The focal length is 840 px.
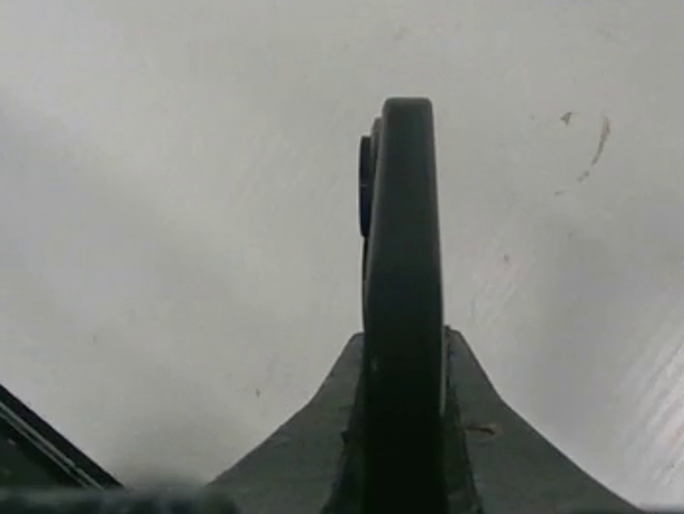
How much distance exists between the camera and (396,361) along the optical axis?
0.103 meters

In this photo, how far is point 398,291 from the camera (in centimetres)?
10.5

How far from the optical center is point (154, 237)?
37.6 centimetres

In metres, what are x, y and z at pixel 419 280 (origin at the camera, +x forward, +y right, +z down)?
(0.106, 0.009, 0.003)

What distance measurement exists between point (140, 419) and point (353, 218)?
0.129 meters

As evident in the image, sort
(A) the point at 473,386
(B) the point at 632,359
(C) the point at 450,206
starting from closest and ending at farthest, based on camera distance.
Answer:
(A) the point at 473,386
(B) the point at 632,359
(C) the point at 450,206

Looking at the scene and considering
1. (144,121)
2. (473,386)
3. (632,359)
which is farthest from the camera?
(144,121)

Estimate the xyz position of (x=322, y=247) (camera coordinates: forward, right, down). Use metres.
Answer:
(0.353, -0.010, -0.005)

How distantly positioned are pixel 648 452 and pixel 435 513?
23.9 cm

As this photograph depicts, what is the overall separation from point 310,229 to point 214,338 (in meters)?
0.063

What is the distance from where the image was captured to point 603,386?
316mm

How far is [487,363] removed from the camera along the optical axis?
0.330m

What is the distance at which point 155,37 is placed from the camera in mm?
382

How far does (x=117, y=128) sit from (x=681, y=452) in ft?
0.906

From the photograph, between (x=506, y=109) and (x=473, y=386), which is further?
(x=506, y=109)

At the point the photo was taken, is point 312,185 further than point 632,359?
Yes

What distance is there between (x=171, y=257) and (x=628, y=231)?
0.638ft

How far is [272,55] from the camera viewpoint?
1.196ft

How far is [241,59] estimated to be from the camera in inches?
14.51

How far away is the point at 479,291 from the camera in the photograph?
0.332m

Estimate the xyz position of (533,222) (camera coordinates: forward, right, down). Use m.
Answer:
(0.328, 0.074, -0.015)

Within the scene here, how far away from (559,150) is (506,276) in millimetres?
54
